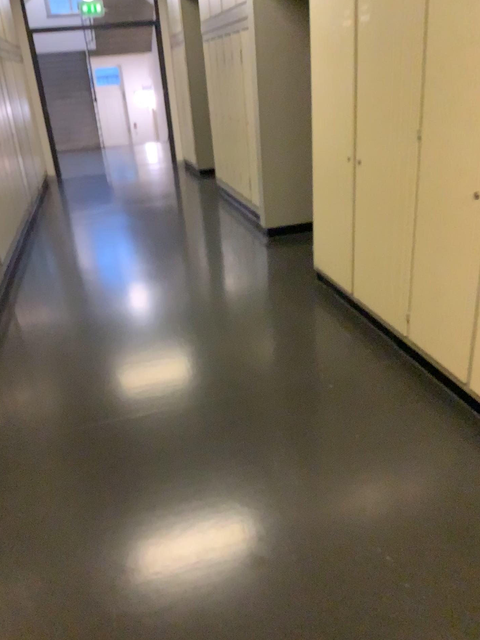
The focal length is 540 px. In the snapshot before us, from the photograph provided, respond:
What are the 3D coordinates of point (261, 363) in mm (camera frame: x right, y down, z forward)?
(118, 237, 2932)

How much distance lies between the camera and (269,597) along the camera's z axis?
64.9 inches

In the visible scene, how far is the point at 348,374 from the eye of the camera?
109 inches

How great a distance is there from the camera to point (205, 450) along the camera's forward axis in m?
2.30

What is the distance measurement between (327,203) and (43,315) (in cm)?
207

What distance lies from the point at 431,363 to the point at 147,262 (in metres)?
2.74

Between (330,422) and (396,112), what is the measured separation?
1453 millimetres

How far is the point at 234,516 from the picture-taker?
6.41 ft

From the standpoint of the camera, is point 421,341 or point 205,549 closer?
point 205,549

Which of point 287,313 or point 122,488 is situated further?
point 287,313

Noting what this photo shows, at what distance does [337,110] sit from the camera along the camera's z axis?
10.1ft

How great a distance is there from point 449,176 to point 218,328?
1662 millimetres

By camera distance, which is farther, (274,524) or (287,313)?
(287,313)

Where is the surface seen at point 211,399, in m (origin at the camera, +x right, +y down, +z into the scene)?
(-0.14, 0.39, 2.65)

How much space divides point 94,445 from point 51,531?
19.0 inches

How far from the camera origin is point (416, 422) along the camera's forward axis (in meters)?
2.36

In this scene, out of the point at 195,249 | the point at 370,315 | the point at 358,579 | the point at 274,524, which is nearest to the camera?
the point at 358,579

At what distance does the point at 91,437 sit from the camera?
96.0 inches

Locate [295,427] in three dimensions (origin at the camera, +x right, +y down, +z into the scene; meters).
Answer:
(0.24, 0.47, 2.40)

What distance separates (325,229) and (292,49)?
6.39 feet

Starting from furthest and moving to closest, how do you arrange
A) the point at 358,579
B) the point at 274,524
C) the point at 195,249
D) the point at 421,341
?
the point at 195,249 → the point at 421,341 → the point at 274,524 → the point at 358,579

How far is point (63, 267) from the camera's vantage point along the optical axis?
464 cm

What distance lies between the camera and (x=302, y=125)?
4.85 meters
